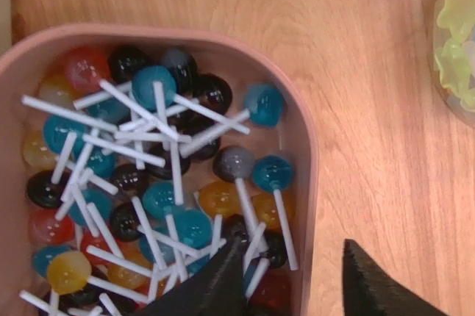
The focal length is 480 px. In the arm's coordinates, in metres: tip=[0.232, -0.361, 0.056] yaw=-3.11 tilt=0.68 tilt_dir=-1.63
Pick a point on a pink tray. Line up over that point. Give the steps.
Pink tray: pixel (304, 200)
Where the gripper would land: (288, 231)
Gap right in the image ≈ 0.005 m
Gap up in the image ≈ 0.013 m
Image right, in the arm's axes = (cos(yaw), sin(yaw)) = (cos(-3.11), sin(-3.11)) = (-1.000, -0.032)
Image up, in the arm's axes = (-sin(yaw), cos(yaw)) = (0.032, -1.000)
Move = gap right · image right + gap up · image up = 0.005 · (-1.000, -0.032) + 0.013 · (0.032, -1.000) = (-0.005, -0.013) m
Goal = tip + move = (0.232, -0.361) + (-0.005, -0.013) = (0.227, -0.374) m
Length of the move = √((-0.005)² + (-0.013)²) = 0.014 m
Lined up before the move (within 0.02 m)? 0.014 < 0.02, so yes
